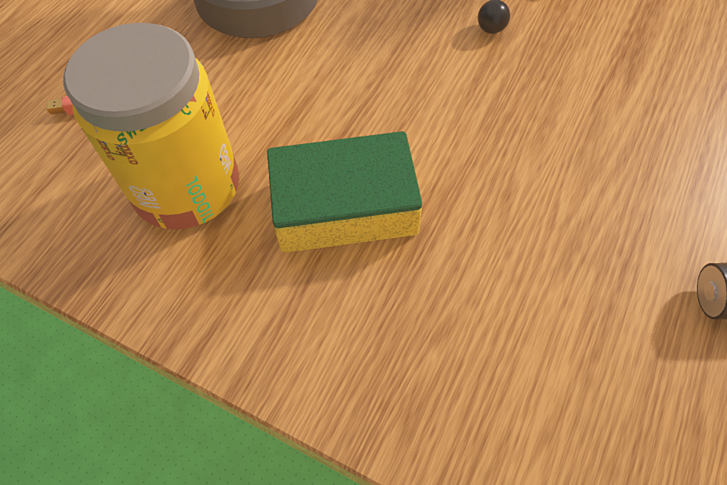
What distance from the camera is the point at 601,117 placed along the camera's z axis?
0.437 meters

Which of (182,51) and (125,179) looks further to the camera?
(125,179)

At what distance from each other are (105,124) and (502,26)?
0.310 metres

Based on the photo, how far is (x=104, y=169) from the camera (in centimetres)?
42.3

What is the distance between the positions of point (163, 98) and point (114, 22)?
0.814ft

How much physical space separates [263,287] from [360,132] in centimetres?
13.8

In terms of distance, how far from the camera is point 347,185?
1.203 ft

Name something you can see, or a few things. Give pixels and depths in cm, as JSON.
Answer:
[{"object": "sponge", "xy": [344, 192], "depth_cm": 36.4}, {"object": "ball", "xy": [494, 17], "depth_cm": 46.2}]

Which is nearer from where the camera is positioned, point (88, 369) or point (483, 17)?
point (483, 17)

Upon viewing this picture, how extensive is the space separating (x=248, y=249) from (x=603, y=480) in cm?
24.6

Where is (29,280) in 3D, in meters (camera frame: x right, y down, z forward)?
(-0.213, 0.024, 0.380)

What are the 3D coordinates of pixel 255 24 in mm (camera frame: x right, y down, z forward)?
(-85, -172, 470)

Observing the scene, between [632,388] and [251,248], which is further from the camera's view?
[251,248]

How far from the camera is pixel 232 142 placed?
0.433 metres

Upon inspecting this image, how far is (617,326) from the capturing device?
0.356m

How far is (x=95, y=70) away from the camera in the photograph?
0.315 metres

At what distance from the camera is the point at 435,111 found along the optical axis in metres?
0.444

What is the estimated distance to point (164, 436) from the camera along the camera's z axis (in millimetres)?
1152
